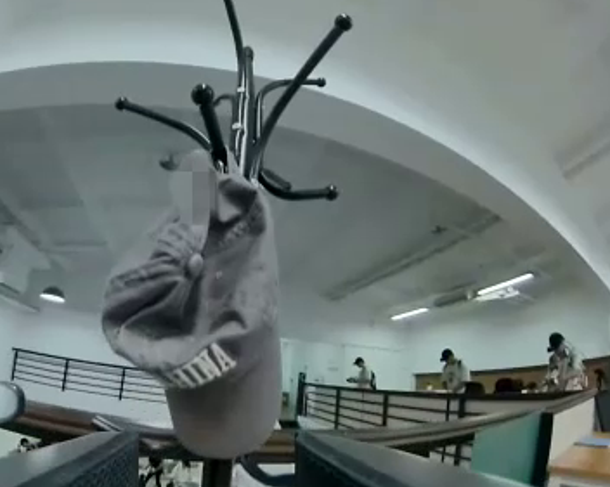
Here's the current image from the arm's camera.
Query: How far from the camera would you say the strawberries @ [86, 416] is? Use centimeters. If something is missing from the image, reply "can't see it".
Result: can't see it
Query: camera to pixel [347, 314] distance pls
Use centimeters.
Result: 604.1
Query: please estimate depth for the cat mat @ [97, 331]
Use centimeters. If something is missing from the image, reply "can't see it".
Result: can't see it
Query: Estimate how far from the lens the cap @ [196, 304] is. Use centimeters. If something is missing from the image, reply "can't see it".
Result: 16.7
